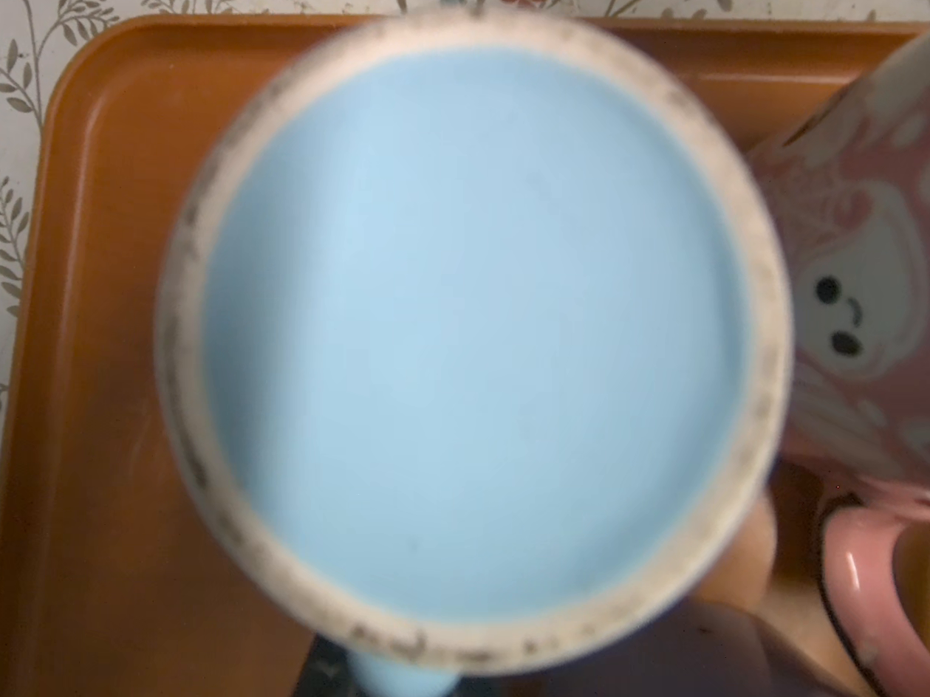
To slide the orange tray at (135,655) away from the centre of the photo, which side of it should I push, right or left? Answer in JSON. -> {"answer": "right"}
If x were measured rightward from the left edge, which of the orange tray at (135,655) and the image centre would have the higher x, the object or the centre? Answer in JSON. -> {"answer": "the centre"}
